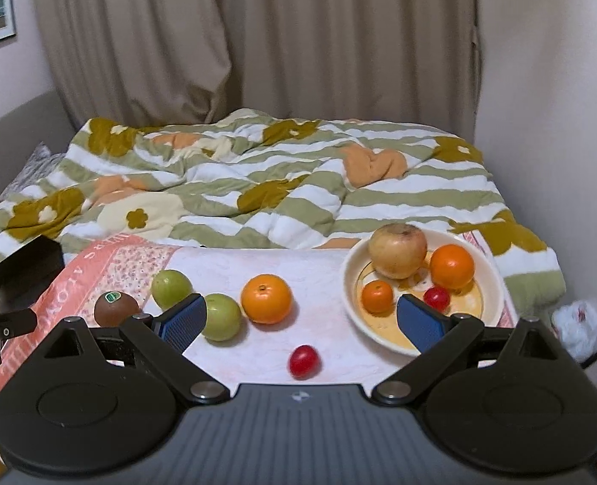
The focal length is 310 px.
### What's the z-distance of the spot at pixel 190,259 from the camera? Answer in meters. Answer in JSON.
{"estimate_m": 0.451}

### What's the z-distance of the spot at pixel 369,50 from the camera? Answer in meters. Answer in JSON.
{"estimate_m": 1.175}

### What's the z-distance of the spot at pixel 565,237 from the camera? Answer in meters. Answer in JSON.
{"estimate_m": 0.647}

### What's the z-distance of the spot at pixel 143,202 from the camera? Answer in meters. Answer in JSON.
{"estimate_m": 0.851}

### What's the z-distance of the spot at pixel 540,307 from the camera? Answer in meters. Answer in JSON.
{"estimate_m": 0.478}

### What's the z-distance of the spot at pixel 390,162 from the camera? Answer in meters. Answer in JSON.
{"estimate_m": 0.942}

